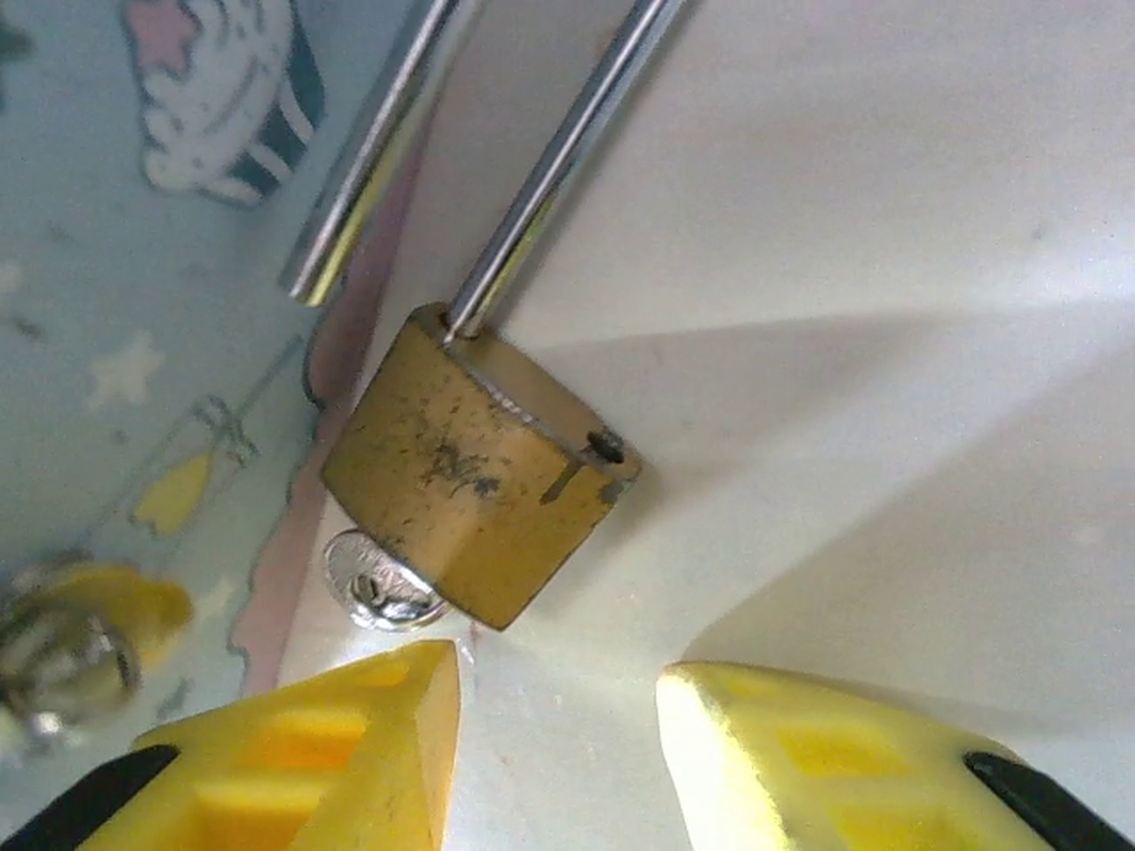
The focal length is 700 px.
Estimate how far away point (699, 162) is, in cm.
6.7
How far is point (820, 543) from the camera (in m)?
0.08
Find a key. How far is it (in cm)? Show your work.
Location: (380, 582)
Endpoints: (324, 550), (420, 624)
Apparent span = sqrt((420 - 324)^2 + (624 - 550)^2) = 121 px
Real span ≈ 1.7 cm
Depth = focal length * real span / apparent span = 700 * 1.7 / 121 = 9.8 cm
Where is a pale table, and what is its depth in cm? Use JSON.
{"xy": [852, 266], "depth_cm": 6.6}
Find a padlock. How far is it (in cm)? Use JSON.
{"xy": [476, 476], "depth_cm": 7.6}
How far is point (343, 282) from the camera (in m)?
0.08
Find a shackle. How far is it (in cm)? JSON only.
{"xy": [550, 169], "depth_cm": 7.0}
